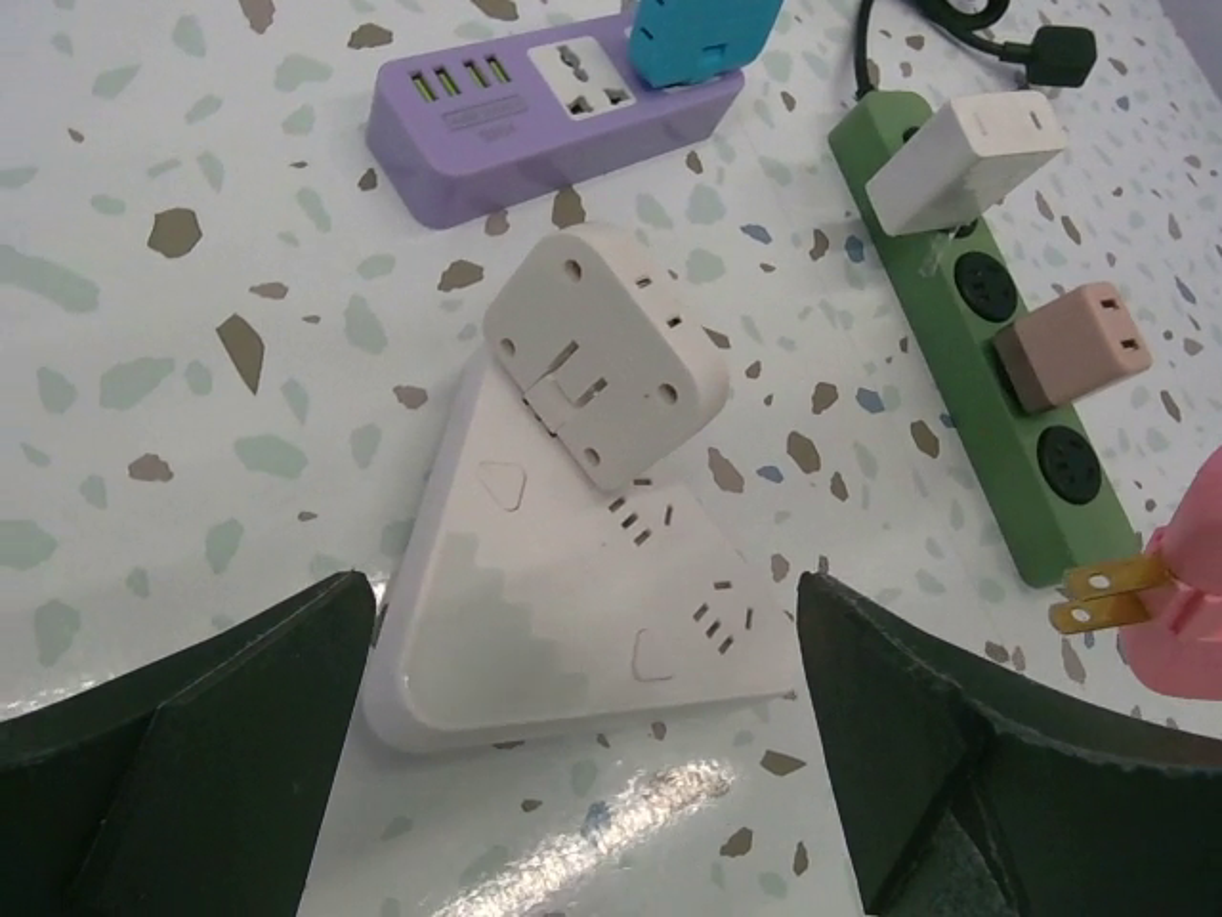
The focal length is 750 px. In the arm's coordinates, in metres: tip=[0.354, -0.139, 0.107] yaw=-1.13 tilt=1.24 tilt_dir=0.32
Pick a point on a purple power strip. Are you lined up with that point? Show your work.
Purple power strip: at (537, 106)
Spot straight below the gripper: (518, 626)
Gap right in the picture ~ -0.001 m
Gap up in the picture ~ 0.190 m
Picture right, in the arm's axes = (cos(yaw), sin(yaw)) = (cos(-1.13), sin(-1.13)) = (0.427, -0.904)
Picture up, in the arm's axes = (-sin(yaw), cos(yaw)) = (0.904, 0.427)
Move = gap right * picture right + gap up * picture up = -0.001 * (0.427, -0.904) + 0.190 * (0.904, 0.427) = (0.171, 0.082) m
Goal = tip + move = (0.354, -0.139) + (0.171, 0.082) = (0.525, -0.057) m
Length of the move = sqrt(0.171**2 + 0.082**2) = 0.190 m
Lined up (within 0.02 m)? 0.190 >= 0.02, so no
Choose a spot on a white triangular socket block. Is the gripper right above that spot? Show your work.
White triangular socket block: at (573, 591)
Spot straight below the gripper: (518, 626)
Gap right in the picture ~ 0.016 m
Gap up in the picture ~ 0.011 m
Picture right, in the arm's axes = (cos(yaw), sin(yaw)) = (cos(-1.13), sin(-1.13)) = (0.427, -0.904)
Picture up, in the arm's axes = (-sin(yaw), cos(yaw)) = (0.904, 0.427)
Move = gap right * picture right + gap up * picture up = 0.016 * (0.427, -0.904) + 0.011 * (0.904, 0.427) = (0.017, -0.010) m
Goal = tip + move = (0.354, -0.139) + (0.017, -0.010) = (0.371, -0.149) m
Length of the move = sqrt(0.017**2 + (-0.010)**2) = 0.01972 m
Lined up (within 0.02 m)? 0.01972 < 0.02, so yes
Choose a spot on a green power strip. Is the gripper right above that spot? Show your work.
Green power strip: at (974, 362)
Spot straight below the gripper: (518, 626)
Gap right in the picture ~ 0.208 m
Gap up in the picture ~ 0.134 m
Picture right, in the arm's axes = (cos(yaw), sin(yaw)) = (cos(-1.13), sin(-1.13)) = (0.427, -0.904)
Picture up, in the arm's axes = (-sin(yaw), cos(yaw)) = (0.904, 0.427)
Move = gap right * picture right + gap up * picture up = 0.208 * (0.427, -0.904) + 0.134 * (0.904, 0.427) = (0.210, -0.131) m
Goal = tip + move = (0.354, -0.139) + (0.210, -0.131) = (0.564, -0.270) m
Length of the move = sqrt(0.210**2 + (-0.131)**2) = 0.248 m
Lined up (within 0.02 m)? 0.248 >= 0.02, so no
